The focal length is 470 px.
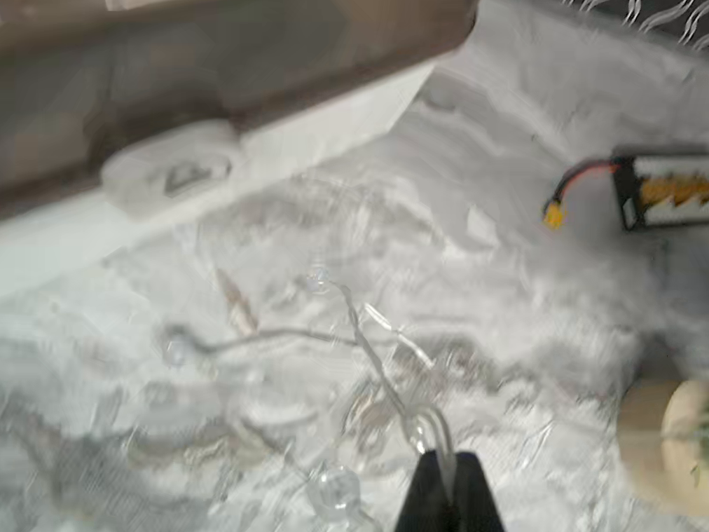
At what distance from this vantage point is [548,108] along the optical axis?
0.403 metres

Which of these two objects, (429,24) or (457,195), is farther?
(457,195)

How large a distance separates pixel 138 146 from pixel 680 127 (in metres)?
0.493

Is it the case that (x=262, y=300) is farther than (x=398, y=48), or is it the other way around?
(x=262, y=300)

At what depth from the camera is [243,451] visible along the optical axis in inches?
12.62

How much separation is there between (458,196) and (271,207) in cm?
14.3

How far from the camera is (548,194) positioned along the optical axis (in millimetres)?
387

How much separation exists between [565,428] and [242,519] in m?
0.232

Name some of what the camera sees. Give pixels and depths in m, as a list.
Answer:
- marbled table (9, 512): 0.301 m

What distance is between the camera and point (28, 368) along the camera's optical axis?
0.313 meters

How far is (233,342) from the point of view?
1.082 ft

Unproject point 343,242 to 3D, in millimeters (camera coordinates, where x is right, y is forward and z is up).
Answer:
(-5, 351, 18)

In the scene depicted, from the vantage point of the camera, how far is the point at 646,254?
39.4 cm

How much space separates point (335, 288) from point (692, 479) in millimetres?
287

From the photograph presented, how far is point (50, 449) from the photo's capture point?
0.308m

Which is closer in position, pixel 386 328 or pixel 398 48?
pixel 398 48

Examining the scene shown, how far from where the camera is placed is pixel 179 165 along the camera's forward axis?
0.187 meters

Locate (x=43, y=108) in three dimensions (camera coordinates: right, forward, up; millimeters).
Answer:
(-86, 153, 43)
